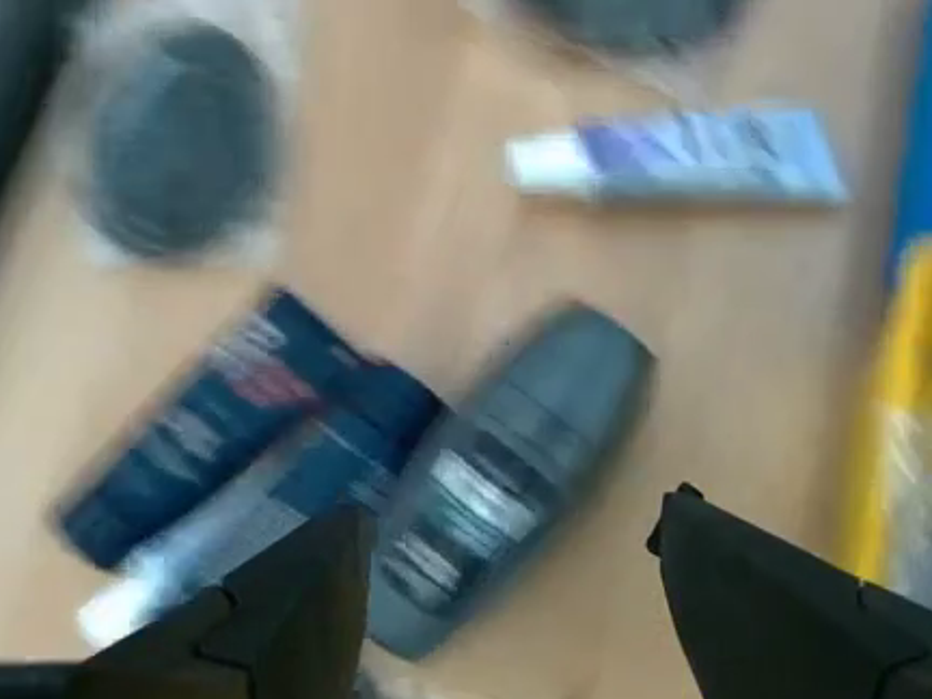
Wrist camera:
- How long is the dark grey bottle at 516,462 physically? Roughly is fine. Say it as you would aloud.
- One hundred nine millimetres
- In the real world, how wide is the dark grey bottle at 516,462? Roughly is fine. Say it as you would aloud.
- Forty millimetres
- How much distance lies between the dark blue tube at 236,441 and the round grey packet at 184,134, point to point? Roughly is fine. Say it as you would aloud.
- One hundred twenty millimetres
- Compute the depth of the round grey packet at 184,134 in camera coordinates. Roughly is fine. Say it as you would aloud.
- Two hundred fifty-six millimetres
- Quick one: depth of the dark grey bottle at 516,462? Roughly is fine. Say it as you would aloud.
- One hundred seventy-eight millimetres
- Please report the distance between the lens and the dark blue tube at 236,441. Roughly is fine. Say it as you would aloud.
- Two hundred eighteen millimetres
